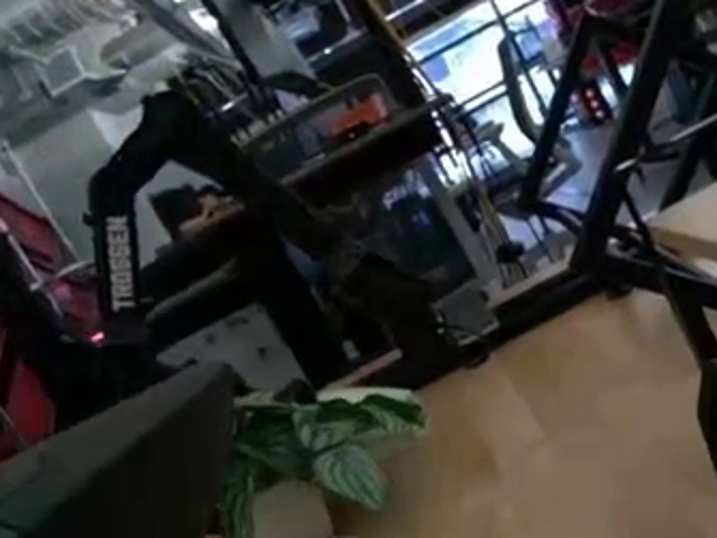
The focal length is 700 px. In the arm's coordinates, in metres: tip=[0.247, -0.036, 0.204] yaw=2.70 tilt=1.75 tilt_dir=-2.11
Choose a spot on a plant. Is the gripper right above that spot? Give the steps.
Plant: pixel (300, 431)
Going straight down, the gripper lands: below the picture
Offset right in the picture ≈ -0.141 m
Offset up in the picture ≈ 0.362 m
Picture right, in the arm's axes = (cos(yaw), sin(yaw)) = (cos(2.70), sin(2.70)) = (-0.904, 0.427)
Picture up, in the arm's axes = (-sin(yaw), cos(yaw)) = (-0.427, -0.904)
Move = offset right × picture right + offset up × picture up = -0.141 × (-0.904, 0.427) + 0.362 × (-0.427, -0.904) = (-0.027, -0.387) m
New position = tip + move = (0.247, -0.036) + (-0.027, -0.387) = (0.220, -0.423) m
Distance to move = √((-0.027)² + (-0.387)²) = 0.388 m
Lined up (within 0.02 m)? 0.388 ≥ 0.02, so no
